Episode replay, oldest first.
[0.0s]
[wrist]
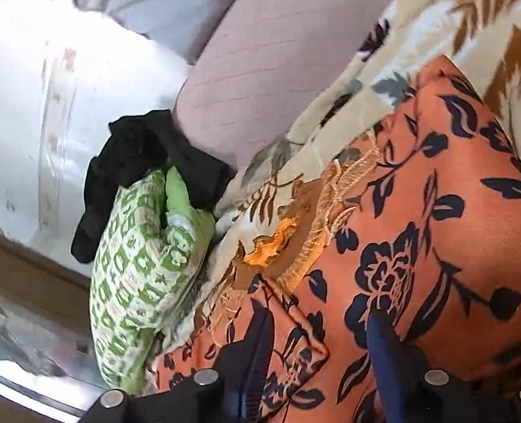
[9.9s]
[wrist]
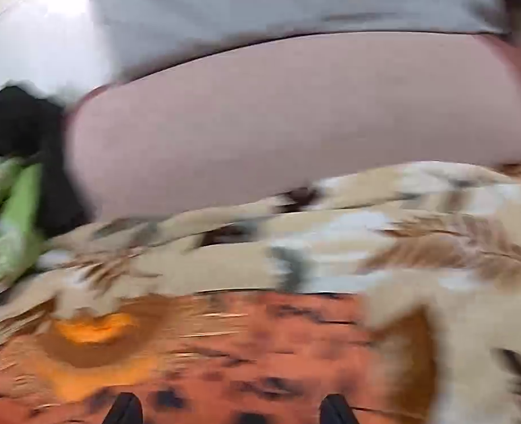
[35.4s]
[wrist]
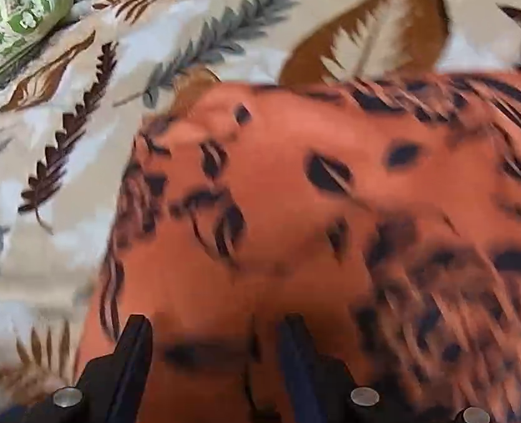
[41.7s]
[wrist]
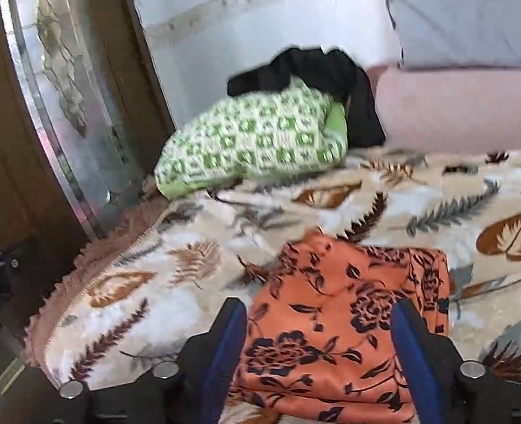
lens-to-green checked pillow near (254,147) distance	78 centimetres
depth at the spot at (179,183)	87 centimetres
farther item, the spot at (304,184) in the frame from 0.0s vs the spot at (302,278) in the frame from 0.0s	the spot at (304,184) in the frame from 0.0s
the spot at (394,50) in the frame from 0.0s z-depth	28 centimetres
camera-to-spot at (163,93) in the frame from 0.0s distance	74 centimetres
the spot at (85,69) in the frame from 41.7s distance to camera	109 centimetres
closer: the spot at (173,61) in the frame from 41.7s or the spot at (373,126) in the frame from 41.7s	the spot at (373,126) in the frame from 41.7s
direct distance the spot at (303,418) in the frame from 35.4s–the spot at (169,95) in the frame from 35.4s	29 centimetres
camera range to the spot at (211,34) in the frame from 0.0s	49 centimetres
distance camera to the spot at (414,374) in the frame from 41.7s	9 centimetres
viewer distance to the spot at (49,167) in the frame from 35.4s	33 centimetres
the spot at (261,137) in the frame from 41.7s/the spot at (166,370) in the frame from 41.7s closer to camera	the spot at (166,370) in the frame from 41.7s
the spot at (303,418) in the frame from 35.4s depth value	8 centimetres
